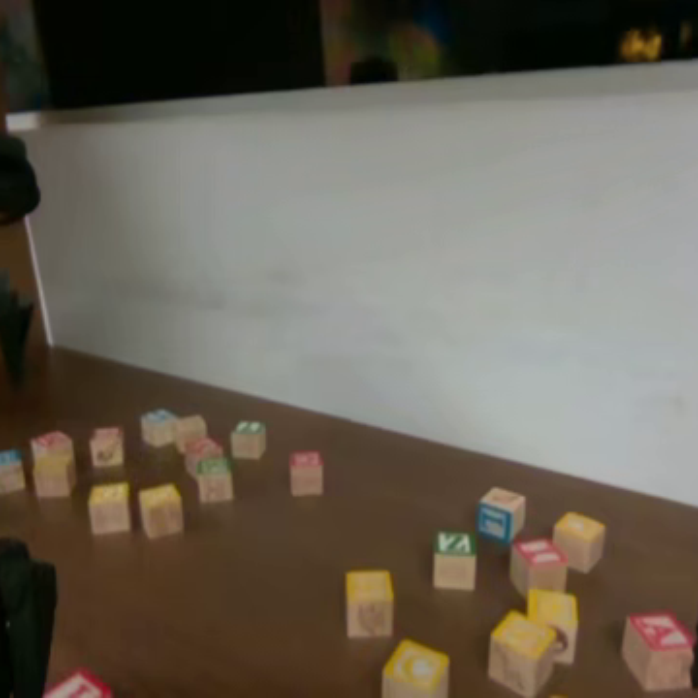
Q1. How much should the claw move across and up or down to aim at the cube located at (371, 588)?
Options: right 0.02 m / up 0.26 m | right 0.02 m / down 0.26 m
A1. right 0.02 m / down 0.26 m

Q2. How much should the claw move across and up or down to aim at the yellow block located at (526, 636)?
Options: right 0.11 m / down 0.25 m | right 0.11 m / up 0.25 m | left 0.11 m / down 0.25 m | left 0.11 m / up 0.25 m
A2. right 0.11 m / down 0.25 m

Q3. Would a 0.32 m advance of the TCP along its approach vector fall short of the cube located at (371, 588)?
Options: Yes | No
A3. No

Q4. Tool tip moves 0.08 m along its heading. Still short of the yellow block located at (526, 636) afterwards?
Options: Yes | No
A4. Yes

